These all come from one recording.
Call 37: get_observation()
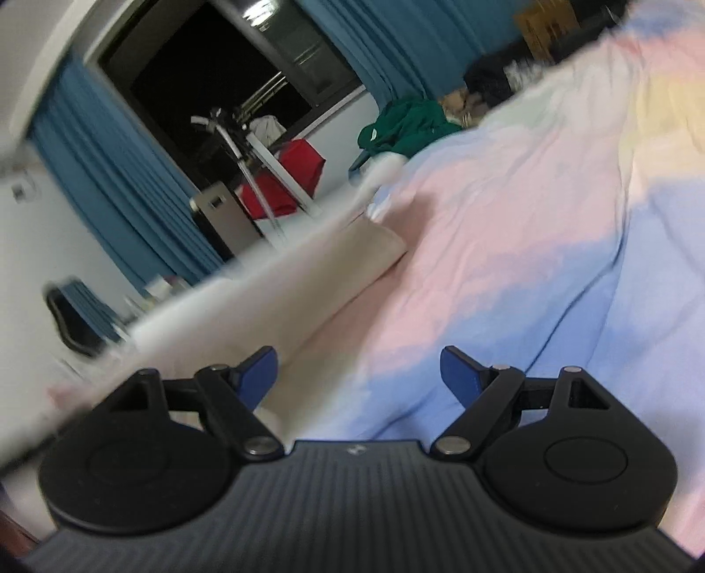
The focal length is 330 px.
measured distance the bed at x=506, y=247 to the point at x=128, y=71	2.6 meters
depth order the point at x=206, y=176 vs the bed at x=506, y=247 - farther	the point at x=206, y=176
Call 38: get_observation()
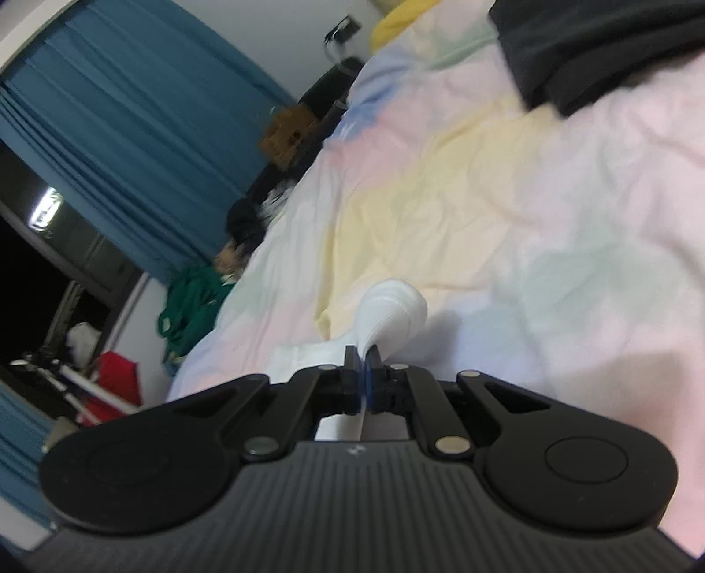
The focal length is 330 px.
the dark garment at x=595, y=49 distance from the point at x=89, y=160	2.0 meters
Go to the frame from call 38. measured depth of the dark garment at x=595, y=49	0.2 meters
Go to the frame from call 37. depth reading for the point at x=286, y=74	1.6 meters
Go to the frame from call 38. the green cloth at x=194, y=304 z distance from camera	1.3 meters
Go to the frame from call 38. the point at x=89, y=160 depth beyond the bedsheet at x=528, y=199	1.0 meters
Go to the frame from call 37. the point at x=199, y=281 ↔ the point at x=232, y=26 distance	1.7 meters
